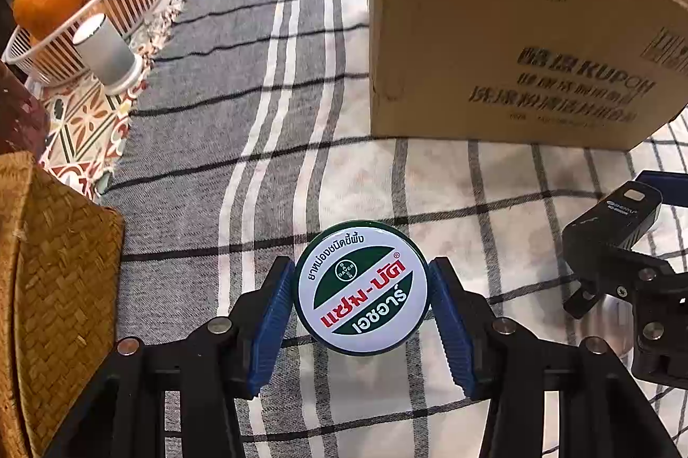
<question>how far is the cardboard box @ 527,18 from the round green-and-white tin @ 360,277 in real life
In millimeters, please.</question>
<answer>I'd say 122 mm.</answer>
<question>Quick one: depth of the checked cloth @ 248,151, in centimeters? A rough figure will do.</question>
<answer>That's 21 cm.</answer>
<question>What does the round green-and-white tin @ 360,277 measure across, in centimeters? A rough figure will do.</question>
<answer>Approximately 5 cm.</answer>
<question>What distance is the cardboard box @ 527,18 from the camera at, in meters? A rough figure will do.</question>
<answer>About 0.11 m.</answer>
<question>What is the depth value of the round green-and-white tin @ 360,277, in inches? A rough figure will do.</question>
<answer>It's roughly 4 in from the lens.</answer>
